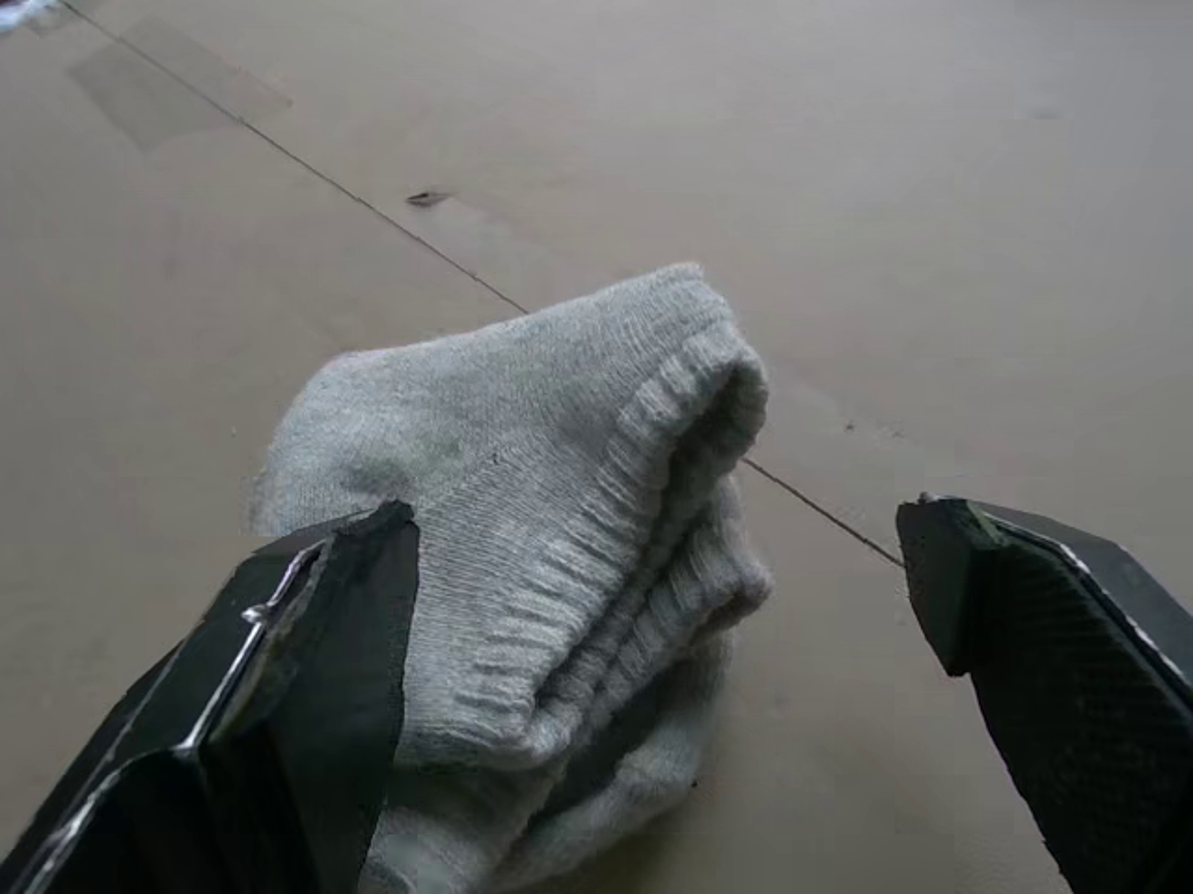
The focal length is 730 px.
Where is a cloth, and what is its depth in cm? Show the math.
Position in the image: (562, 442)
Endpoints: (476, 332), (613, 839)
Span in the image = √((613 − 476)² + (839 − 332)²) = 525 px
True span ≈ 8.4 cm
Depth = focal length × true span / span in the image = 730 × 8.4 / 525 = 11.7 cm
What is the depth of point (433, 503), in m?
0.111
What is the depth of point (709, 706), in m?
0.111
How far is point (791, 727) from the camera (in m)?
0.108
